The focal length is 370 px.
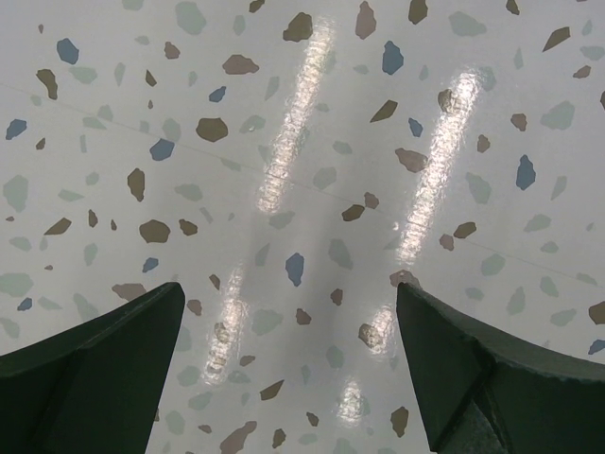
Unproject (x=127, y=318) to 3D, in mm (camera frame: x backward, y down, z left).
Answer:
(-102, 25, 51)

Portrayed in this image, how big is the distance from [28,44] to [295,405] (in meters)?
0.271

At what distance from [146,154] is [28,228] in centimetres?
8.8

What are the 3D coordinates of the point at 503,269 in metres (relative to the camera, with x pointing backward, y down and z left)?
(-0.218, 0.023, -0.116)

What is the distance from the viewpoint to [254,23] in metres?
0.214

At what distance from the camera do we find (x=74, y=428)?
7.8 cm

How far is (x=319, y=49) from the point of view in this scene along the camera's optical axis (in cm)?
21.3

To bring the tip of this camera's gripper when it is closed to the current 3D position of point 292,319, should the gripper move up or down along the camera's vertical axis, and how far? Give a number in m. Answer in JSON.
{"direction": "down", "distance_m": 0.030}

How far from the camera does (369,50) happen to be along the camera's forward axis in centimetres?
21.2

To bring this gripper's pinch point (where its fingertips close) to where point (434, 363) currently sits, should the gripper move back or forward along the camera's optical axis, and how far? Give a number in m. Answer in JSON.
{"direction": "back", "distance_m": 0.042}

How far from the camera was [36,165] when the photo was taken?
0.732 feet

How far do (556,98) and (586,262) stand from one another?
9.8 cm

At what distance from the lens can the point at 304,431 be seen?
0.228 m

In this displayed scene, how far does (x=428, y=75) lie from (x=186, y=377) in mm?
234

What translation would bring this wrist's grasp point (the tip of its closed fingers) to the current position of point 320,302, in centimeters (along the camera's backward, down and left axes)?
(-7.5, 1.9, -1.6)

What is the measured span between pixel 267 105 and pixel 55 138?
0.430ft

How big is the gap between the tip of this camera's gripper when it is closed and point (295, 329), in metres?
0.084

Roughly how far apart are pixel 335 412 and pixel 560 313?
0.149m

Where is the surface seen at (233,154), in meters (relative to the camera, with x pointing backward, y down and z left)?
(-0.219, -0.045, 0.044)

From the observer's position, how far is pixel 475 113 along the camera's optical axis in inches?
8.37

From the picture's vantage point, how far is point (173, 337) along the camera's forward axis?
0.138 meters

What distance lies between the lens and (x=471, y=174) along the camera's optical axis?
21.5 cm
